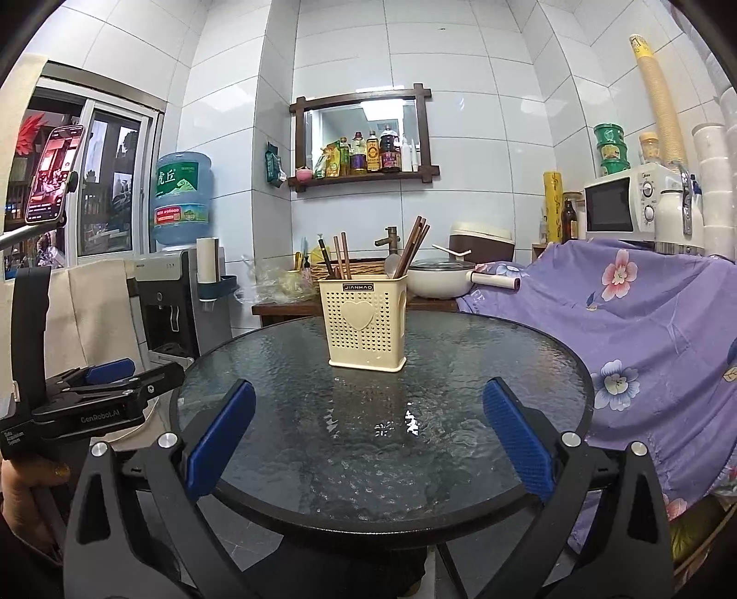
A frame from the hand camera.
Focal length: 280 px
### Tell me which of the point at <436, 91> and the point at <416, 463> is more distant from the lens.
point at <436, 91>

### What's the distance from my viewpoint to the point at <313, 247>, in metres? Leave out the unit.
1.481

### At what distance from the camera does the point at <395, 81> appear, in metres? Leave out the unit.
1.237

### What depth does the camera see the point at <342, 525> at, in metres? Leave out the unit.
0.169

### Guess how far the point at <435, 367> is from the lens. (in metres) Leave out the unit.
0.474

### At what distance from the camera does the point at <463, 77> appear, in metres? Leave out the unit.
1.170

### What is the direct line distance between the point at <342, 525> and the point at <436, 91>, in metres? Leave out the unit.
1.720

